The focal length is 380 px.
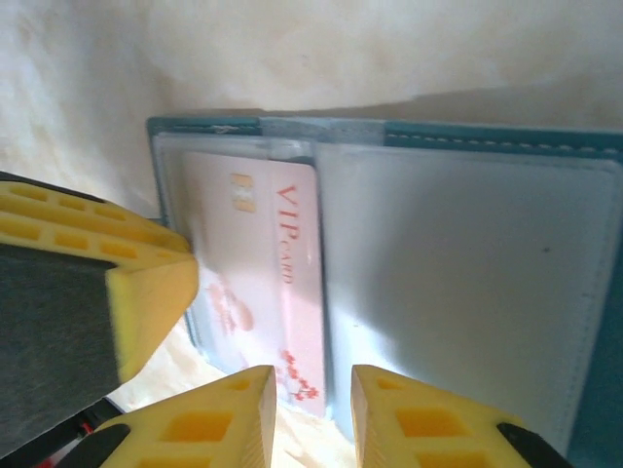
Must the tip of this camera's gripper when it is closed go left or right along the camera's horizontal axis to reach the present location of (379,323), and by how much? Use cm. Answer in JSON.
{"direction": "right", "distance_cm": 1.7}

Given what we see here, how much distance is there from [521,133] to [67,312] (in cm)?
10.8

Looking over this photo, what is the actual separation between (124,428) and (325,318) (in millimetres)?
62

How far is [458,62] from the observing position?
7.7cm

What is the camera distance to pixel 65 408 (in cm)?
10.1

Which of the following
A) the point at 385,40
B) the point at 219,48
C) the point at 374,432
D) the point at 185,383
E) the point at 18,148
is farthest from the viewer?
the point at 18,148

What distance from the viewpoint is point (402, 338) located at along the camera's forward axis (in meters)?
0.100

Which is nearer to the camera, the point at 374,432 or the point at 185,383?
the point at 374,432

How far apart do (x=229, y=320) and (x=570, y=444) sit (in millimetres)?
107

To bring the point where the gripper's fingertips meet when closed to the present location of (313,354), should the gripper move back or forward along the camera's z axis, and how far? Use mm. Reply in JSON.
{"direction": "forward", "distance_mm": 25}

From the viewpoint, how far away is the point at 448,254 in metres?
0.085

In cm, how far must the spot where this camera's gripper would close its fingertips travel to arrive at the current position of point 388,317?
2.5

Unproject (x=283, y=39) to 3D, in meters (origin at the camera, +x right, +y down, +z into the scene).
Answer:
(-0.007, -0.052, 0.099)

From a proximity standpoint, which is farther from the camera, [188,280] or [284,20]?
[188,280]

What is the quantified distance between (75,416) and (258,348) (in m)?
0.323

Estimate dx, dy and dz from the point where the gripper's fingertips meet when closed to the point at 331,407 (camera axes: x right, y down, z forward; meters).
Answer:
(0.006, 0.021, 0.033)

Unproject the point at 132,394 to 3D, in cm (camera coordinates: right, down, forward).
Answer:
(-12.9, 11.3, 27.5)

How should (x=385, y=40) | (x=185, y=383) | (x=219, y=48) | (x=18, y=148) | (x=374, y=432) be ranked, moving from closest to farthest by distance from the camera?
1. (x=374, y=432)
2. (x=385, y=40)
3. (x=219, y=48)
4. (x=185, y=383)
5. (x=18, y=148)

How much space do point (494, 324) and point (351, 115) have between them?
0.194ft

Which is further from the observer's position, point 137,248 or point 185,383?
point 185,383

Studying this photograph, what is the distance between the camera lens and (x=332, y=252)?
102 mm

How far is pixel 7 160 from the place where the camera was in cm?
26.0

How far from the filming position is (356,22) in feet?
0.283

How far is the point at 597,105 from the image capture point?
66 mm

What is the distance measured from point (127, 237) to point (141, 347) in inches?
1.51

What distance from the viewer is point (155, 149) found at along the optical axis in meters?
0.142

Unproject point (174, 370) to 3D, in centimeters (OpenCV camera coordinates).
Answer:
(-7.7, 7.5, 21.5)
